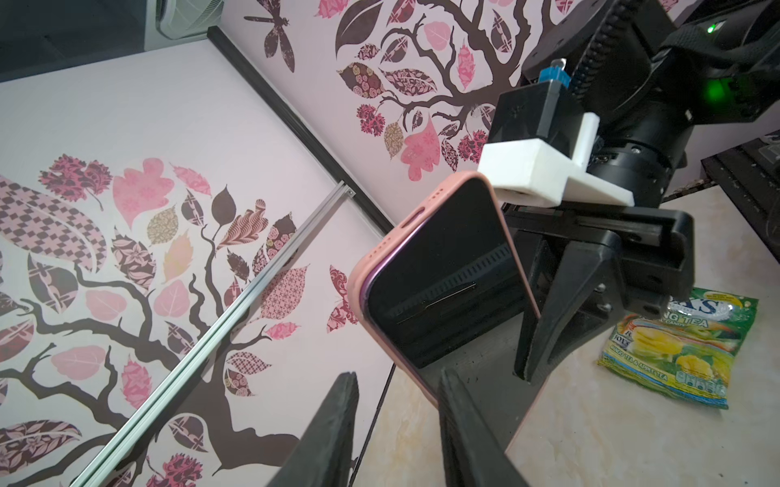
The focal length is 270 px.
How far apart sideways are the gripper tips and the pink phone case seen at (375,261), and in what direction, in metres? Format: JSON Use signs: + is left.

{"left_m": 0.006}

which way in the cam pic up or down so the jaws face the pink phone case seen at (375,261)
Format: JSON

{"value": "up"}

